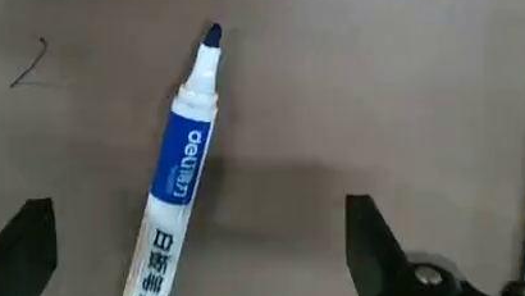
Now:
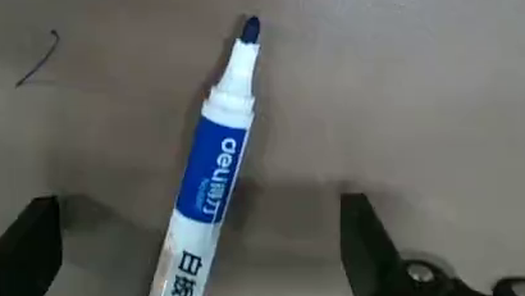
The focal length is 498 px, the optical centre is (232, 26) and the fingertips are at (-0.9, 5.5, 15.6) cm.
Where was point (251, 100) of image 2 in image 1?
[215, 97]
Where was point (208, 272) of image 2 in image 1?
[180, 247]
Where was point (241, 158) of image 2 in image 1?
[207, 146]
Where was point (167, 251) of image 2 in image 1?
[144, 229]
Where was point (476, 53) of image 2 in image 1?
[417, 50]
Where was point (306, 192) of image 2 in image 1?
[274, 171]
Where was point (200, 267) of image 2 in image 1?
[172, 243]
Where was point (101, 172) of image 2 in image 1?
[85, 162]
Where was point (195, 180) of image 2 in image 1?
[166, 167]
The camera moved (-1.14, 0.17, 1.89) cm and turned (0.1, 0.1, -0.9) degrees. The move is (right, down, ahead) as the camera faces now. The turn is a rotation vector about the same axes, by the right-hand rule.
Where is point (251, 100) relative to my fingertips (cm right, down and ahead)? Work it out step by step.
In image 1: (215, 97)
Lens distortion: small
Without the rotation = (215, 97) rotated by (-0.1, -0.1, 0.9) degrees = (213, 98)
Shift in x = 213 - 251 = -38 px
Pixels from centre = 213 - 232 = -19 px
Depth = (focal length * move right - pixels from centre * move ahead) / shift = (498 * (-1.14) - (-19) * 1.89) / (-38) = (-567.72 - (-35.91)) / (-38) = -531.81 / (-38) = 14.0 cm
Right of the camera = (x - centre x) * depth / focal length = (251 - 232) * 14.0 / 498 = 0.5 cm
Down from the camera = (y - centre y) * depth / focal length = (100 - 26) * 14.0 / 498 = 2.1 cm
Offset = (right, down, depth) - fingertips = (0.5, 2.1, 14.0) - (-0.9, 5.5, 15.6) = (1.4, -3.4, -1.6) cm
Between the fingers? no
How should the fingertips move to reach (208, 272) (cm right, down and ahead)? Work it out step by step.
In image 1: (180, 247)
Lens distortion: small
Without the rotation = (180, 247) rotated by (-0.1, -0.1, 0.9) degrees = (176, 247)
Shift in x = 176 - 208 = -32 px
Pixels from centre = 176 - 232 = -56 px
Depth = (focal length * move right - pixels from centre * move ahead) / shift = (498 * (-1.14) - (-56) * 1.89) / (-32) = (-567.72 - (-105.84)) / (-32) = -461.88 / (-32) = 14.4 cm
Right of the camera = (x - centre x) * depth / focal length = (208 - 232) * 14.4 / 498 = -0.7 cm
Down from the camera = (y - centre y) * depth / focal length = (272 - 26) * 14.4 / 498 = 7.1 cm
Offset = (right, down, depth) - fingertips = (-0.7, 7.1, 14.4) - (-0.9, 5.5, 15.6) = (0.2, 1.6, -1.2) cm
Between the fingers? maybe
